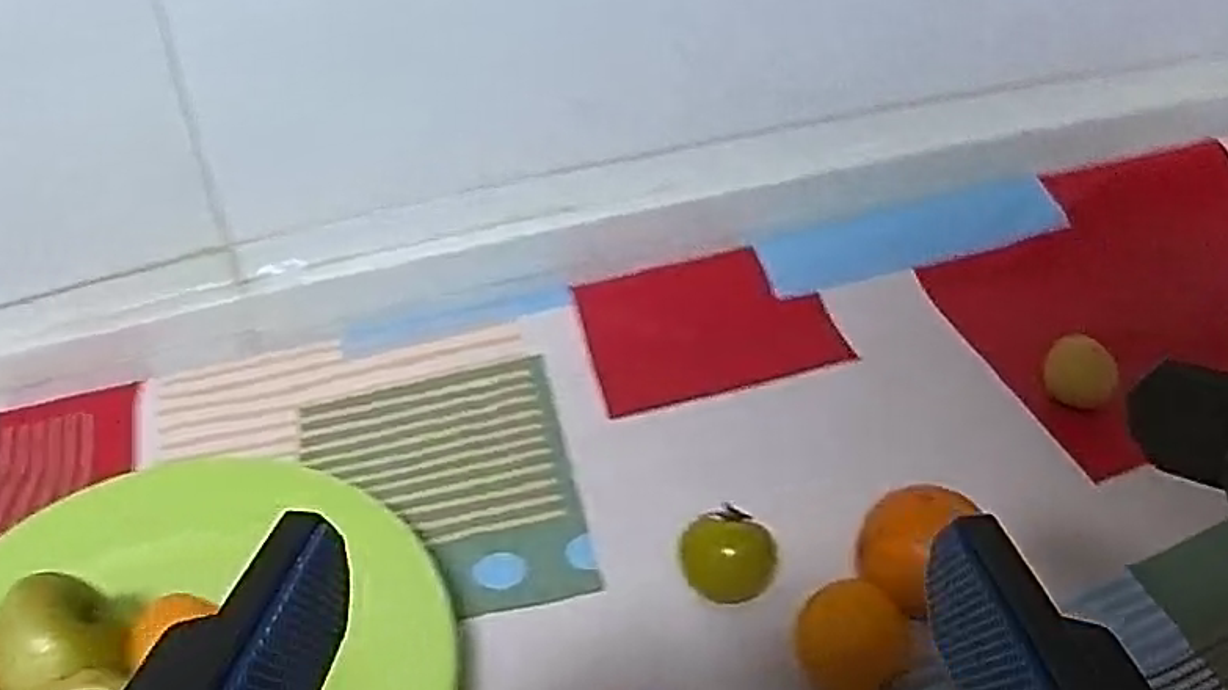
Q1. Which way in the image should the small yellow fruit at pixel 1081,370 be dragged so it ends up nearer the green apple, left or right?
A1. left

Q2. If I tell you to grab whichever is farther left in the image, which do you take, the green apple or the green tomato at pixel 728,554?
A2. the green apple

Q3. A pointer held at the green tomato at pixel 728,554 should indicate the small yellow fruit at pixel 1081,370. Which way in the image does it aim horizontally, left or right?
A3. right

